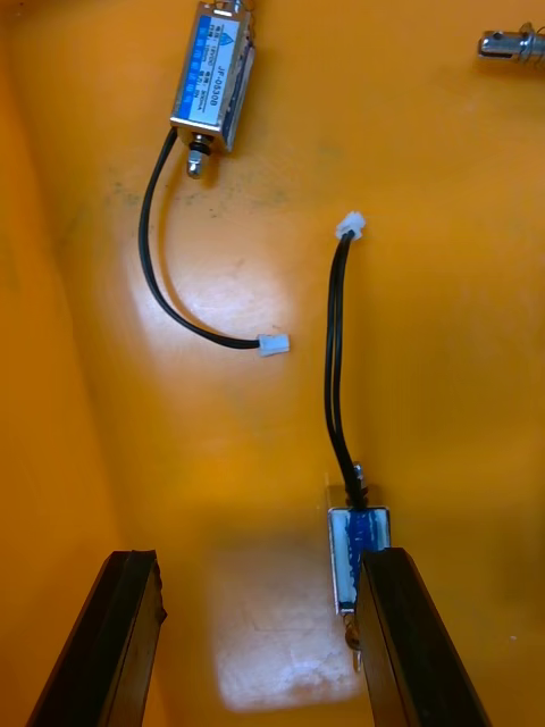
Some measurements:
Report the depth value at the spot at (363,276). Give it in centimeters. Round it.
12 centimeters
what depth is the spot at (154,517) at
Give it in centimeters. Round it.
13 centimeters
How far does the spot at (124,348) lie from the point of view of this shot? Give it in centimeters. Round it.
13 centimeters
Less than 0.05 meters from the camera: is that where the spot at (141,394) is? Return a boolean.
false
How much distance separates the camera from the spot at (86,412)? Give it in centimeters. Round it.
13 centimeters
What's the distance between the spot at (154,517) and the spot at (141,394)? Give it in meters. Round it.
0.04 meters
